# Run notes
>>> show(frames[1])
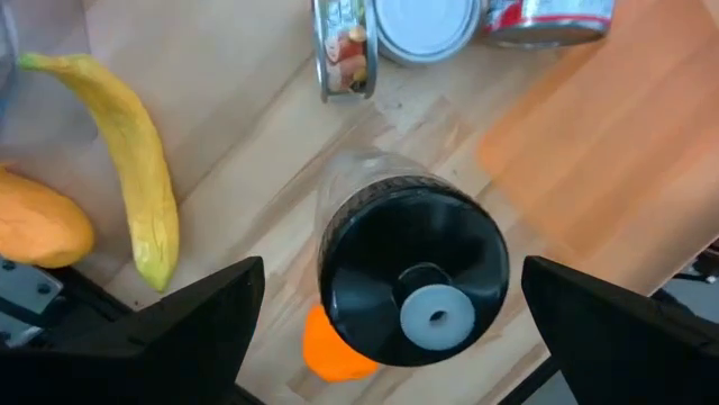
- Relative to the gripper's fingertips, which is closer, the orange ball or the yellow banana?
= orange ball
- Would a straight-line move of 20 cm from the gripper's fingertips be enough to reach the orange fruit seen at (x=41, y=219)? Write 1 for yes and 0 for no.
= 0
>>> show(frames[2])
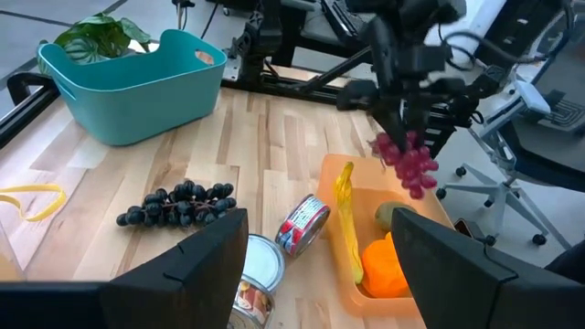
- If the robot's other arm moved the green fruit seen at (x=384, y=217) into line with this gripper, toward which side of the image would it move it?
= left
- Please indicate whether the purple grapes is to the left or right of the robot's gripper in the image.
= right
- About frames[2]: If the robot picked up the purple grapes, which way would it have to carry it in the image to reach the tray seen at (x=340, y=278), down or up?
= down
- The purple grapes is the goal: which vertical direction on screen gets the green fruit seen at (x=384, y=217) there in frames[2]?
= up
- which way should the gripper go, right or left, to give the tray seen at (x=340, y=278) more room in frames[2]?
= left
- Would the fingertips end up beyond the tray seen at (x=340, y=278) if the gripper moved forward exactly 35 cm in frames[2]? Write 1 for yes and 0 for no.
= 1
